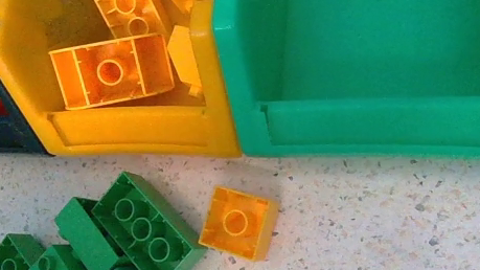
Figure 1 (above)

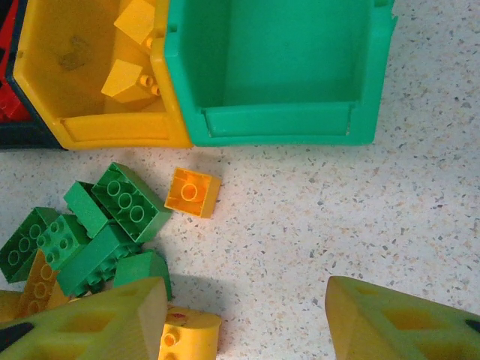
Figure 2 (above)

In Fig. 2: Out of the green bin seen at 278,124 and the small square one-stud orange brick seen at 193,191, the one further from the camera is the small square one-stud orange brick.
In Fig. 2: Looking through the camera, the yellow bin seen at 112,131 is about 22.4 cm away.
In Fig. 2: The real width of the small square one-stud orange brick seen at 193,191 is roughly 3.6 cm.
